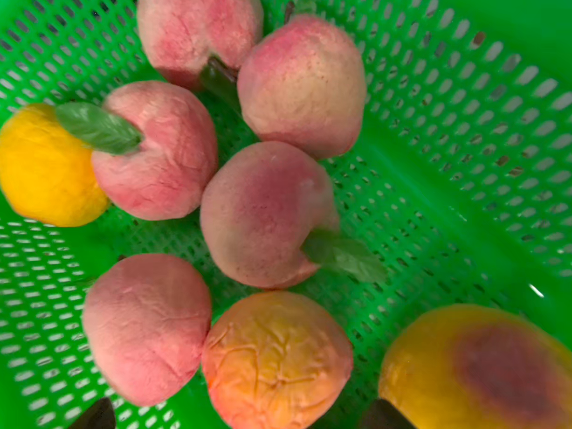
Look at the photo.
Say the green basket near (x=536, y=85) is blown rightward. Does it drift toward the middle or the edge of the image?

The edge

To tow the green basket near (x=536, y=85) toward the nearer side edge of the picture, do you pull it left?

No

